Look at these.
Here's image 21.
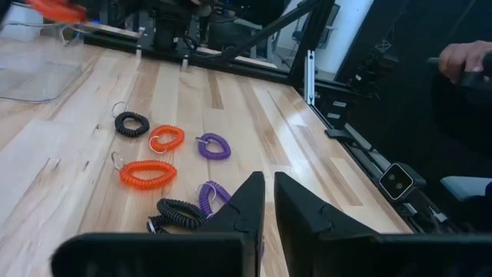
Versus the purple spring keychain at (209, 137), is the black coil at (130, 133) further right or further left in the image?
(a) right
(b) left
b
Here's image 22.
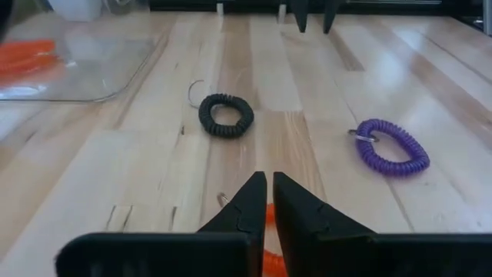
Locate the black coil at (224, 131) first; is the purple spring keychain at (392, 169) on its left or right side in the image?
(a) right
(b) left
a
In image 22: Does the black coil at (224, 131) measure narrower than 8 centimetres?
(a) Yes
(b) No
a
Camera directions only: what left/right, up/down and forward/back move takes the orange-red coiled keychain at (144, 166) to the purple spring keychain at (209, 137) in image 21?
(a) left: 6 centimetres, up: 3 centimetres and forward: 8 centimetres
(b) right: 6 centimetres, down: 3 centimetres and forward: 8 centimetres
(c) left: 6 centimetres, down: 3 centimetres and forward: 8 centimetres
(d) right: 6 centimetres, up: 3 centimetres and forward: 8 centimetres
d
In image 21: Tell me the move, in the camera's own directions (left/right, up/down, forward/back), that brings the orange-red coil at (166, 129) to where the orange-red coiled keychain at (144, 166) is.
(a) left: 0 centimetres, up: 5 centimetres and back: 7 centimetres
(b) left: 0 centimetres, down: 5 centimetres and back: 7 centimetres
b
